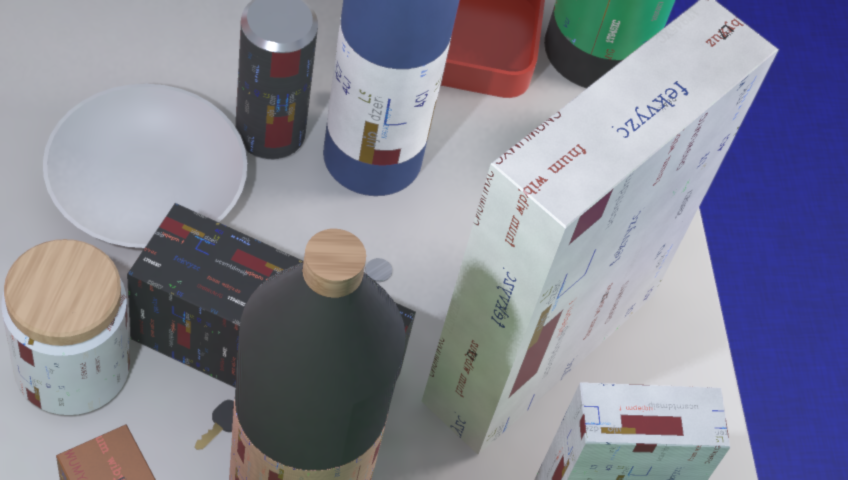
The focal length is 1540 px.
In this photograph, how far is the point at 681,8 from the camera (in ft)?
7.313

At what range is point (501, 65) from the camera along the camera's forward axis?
123.1 cm

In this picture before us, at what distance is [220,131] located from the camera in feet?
3.726

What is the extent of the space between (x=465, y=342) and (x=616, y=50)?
33.4cm

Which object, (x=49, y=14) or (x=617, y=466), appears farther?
(x=49, y=14)

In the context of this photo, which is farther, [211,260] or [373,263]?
[373,263]

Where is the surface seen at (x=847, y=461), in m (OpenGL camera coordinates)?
(0.512, -0.268, -1.860)

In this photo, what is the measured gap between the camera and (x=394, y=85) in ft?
3.408

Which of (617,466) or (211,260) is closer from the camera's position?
(617,466)

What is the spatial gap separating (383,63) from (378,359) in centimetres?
29.0

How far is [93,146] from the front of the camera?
3.705 ft

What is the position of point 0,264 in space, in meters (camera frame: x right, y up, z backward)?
(-0.296, -0.017, -1.076)

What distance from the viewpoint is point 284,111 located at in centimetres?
110.2

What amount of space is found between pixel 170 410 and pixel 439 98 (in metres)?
0.339

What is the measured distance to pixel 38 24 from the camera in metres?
1.195

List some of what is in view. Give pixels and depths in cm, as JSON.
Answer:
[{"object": "coin", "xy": [379, 269], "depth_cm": 111.3}, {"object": "jar", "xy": [66, 326], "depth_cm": 93.5}]

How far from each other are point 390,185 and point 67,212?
0.235 m

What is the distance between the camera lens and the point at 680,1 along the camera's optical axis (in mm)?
2236
